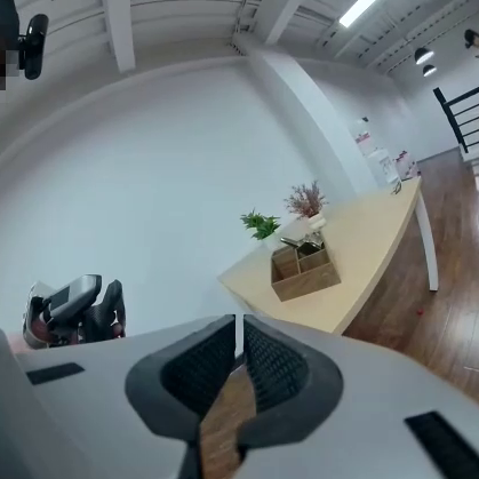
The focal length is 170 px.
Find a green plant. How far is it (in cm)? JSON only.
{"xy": [263, 222], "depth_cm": 104.8}
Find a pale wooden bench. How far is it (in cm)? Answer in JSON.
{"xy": [380, 226], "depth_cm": 52.0}
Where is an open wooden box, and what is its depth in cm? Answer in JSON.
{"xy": [306, 269], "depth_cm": 48.1}
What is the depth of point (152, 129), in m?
1.176
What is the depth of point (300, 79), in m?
1.489
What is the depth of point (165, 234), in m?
1.140
